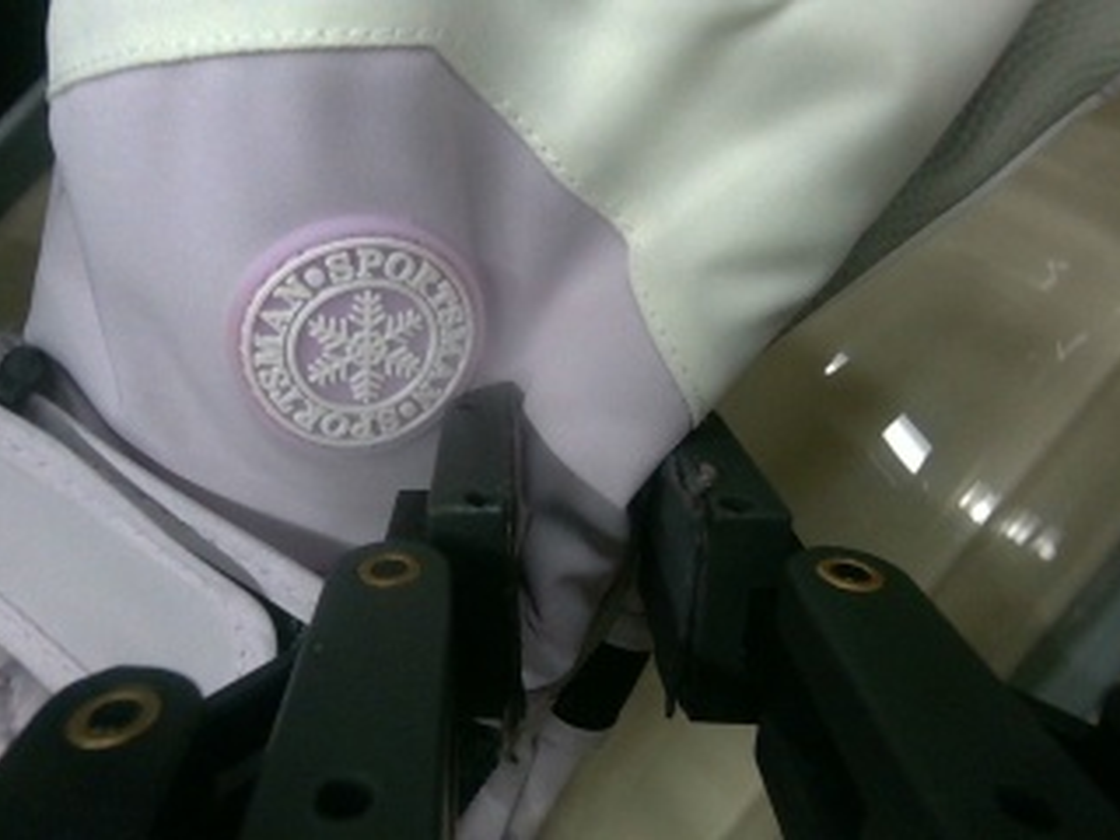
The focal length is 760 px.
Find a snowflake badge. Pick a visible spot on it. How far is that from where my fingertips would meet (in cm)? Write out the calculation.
Where the fingertips would meet: at (559, 463), depth ≈ 11.2 cm
Snowflake badge: at (358, 344), depth ≈ 7.9 cm
Ahead = object depth - fingertip depth = 7.9 - 11.2 = -3.3 cm
Right of the fingertips ≈ -2.3 cm
Down from the fingertips ≈ -1.4 cm
Total distance = sqrt(ahead^2 + right^2 + down^2) = sqrt((-3.3)^2 + (-2.3)^2 + (-1.4)^2) = 4.3 cm
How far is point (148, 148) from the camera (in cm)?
7.2
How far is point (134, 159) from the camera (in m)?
0.07
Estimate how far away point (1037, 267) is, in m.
0.17
